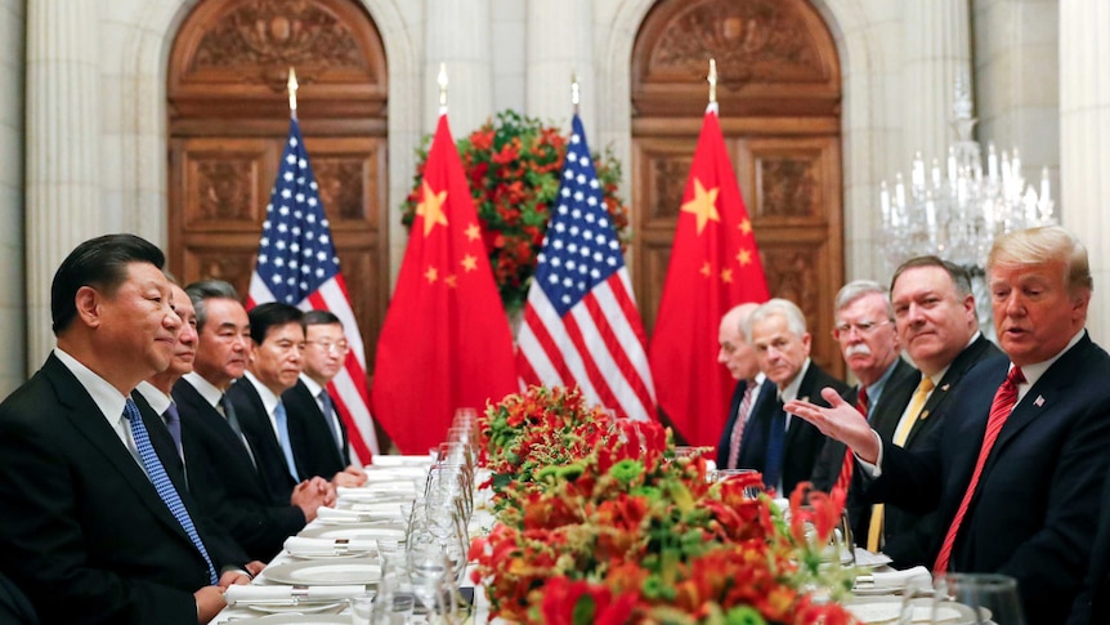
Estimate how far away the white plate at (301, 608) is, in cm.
255.3
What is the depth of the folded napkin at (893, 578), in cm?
267.2
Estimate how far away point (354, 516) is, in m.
4.078
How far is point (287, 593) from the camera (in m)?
2.686
